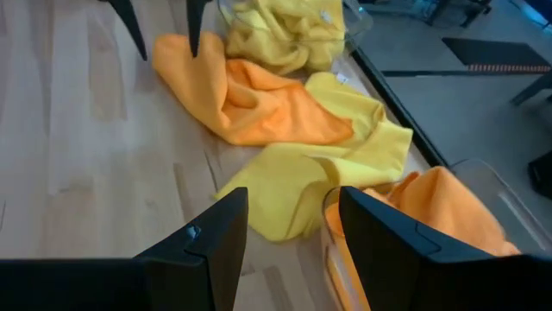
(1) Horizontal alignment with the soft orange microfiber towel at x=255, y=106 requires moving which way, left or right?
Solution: Left.
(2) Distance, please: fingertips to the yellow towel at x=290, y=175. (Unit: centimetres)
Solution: About 27.6 centimetres.
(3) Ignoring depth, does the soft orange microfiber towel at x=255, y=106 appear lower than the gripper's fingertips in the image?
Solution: No.
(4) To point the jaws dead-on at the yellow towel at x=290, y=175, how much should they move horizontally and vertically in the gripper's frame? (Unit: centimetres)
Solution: Right by 1.1 centimetres, then down by 10.8 centimetres.
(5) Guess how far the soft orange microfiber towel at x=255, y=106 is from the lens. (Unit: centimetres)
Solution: About 38.3 centimetres.
